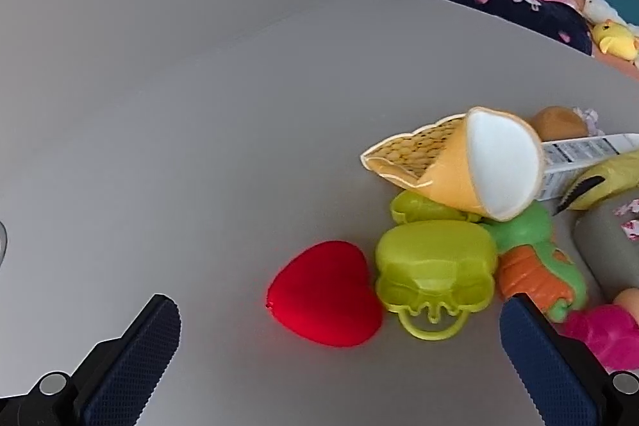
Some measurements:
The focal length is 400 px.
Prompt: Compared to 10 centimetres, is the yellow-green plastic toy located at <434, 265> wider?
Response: No.

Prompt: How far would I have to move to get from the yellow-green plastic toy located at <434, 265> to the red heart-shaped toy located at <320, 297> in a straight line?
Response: Just about 5 centimetres.

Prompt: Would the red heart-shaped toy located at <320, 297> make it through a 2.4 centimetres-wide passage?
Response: No.

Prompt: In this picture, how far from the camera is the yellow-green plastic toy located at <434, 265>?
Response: Depth: 16 centimetres.

